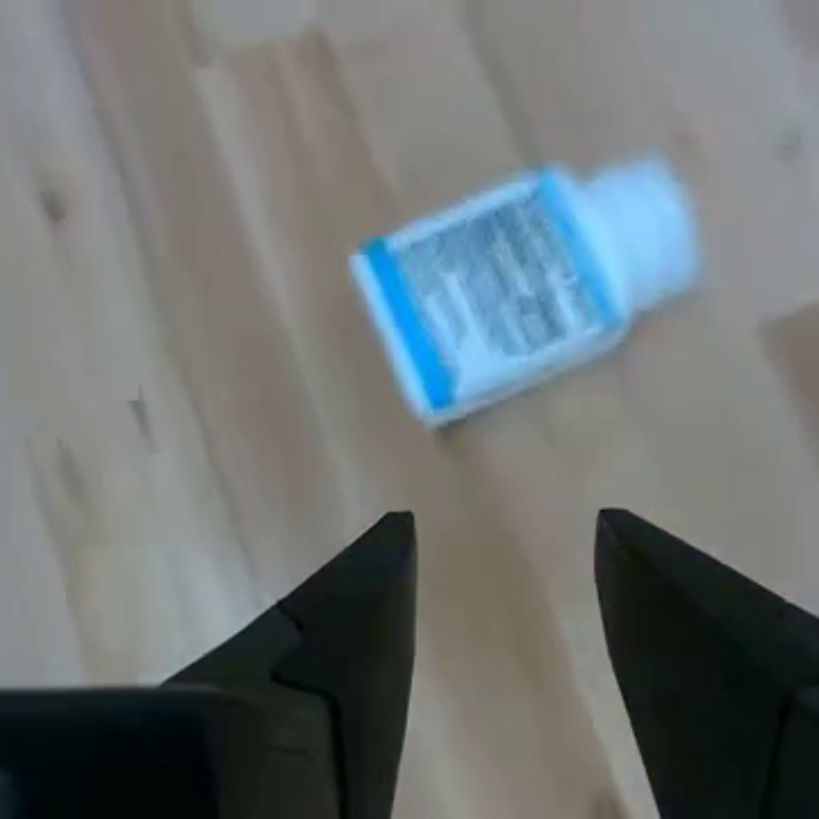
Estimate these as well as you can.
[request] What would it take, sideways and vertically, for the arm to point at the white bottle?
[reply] Right 0.7 cm, up 2.3 cm.
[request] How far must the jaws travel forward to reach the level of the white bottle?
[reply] Approximately 8.8 cm.
